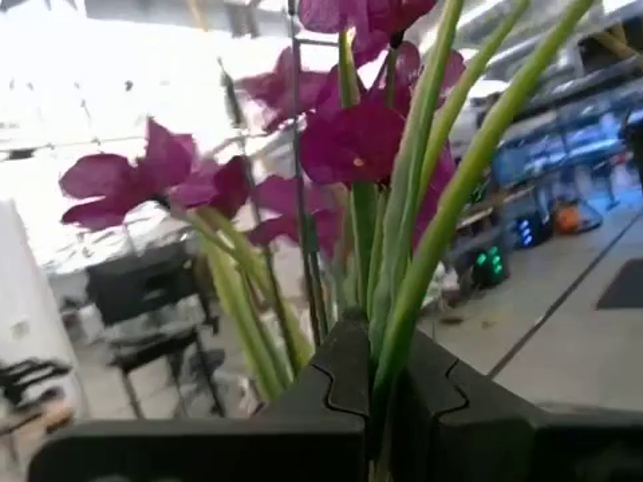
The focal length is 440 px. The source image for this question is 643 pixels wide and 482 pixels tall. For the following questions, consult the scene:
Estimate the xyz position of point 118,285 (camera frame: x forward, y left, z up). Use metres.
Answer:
(2.469, 1.159, -0.257)

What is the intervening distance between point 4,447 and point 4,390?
0.52 meters

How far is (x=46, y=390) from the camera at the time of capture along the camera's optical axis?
2.44 meters

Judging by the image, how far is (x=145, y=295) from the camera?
2569mm

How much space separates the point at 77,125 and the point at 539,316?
13.320 ft

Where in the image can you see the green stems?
(429, 241)

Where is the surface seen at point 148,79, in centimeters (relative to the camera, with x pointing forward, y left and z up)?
(349.8, 140.0, 130.2)

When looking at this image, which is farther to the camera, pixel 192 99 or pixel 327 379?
pixel 192 99

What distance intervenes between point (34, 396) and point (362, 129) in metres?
2.96

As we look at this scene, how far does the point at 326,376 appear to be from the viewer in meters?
0.07

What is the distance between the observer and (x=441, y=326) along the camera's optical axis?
4192mm

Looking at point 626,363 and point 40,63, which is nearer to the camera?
point 626,363

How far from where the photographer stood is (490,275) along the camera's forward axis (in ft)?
16.09

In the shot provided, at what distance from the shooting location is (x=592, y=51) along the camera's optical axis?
461.3cm

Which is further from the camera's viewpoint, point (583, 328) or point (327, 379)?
point (583, 328)

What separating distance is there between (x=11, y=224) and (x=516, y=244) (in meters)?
5.40

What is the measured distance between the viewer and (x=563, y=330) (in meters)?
3.32

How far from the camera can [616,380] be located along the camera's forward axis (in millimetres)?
2472
